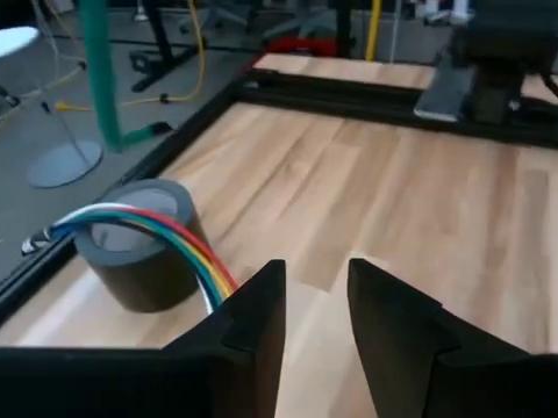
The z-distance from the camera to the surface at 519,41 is 37 cm.
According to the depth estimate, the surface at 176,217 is 33 cm from the camera.
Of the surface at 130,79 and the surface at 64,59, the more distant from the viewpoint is the surface at 64,59.
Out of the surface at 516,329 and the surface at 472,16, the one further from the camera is the surface at 472,16.
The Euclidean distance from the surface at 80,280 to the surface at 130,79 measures 284 cm.
